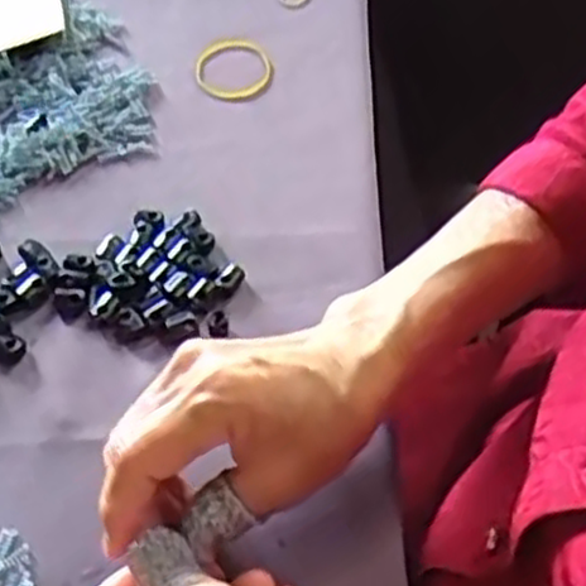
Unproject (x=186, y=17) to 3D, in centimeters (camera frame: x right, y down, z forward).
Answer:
(-6.7, -17.3, 58.9)

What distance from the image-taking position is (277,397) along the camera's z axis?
328 mm

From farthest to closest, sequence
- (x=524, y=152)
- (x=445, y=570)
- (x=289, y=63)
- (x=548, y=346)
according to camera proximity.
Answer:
(x=289, y=63)
(x=548, y=346)
(x=524, y=152)
(x=445, y=570)

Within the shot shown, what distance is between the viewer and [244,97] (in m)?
0.55

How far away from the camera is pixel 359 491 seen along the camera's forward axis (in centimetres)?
38.5

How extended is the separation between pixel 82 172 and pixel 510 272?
0.25 metres

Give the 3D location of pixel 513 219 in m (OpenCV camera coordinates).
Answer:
(0.091, -0.030, 0.388)

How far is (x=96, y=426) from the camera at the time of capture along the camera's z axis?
0.41 meters

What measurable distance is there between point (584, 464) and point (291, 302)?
0.18m

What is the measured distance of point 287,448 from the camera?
331 millimetres

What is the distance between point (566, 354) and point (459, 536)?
8.5 centimetres

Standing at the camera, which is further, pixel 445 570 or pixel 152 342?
pixel 152 342

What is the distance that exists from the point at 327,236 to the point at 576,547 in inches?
8.60

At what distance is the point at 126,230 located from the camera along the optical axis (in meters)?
0.47

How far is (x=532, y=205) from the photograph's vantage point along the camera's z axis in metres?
0.39

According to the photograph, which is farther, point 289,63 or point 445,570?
point 289,63

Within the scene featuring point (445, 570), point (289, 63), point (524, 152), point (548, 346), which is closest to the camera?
point (445, 570)

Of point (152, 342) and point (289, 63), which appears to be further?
point (289, 63)

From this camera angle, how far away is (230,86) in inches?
21.58

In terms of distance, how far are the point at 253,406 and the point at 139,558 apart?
0.234ft

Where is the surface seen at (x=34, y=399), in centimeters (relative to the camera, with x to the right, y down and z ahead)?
(-11.8, 4.9, 41.7)

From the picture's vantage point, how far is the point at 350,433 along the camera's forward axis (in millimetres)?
348

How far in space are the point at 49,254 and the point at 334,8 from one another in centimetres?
25.5
